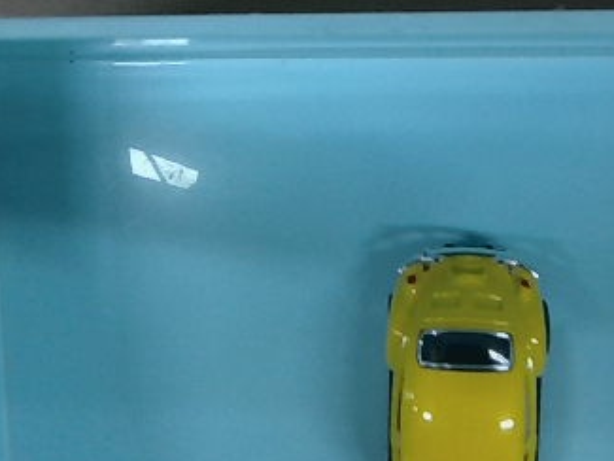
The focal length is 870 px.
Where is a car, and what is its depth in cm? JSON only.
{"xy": [469, 324], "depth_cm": 23.1}
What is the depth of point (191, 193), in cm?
28.1
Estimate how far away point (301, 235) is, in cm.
27.8
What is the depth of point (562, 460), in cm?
27.7
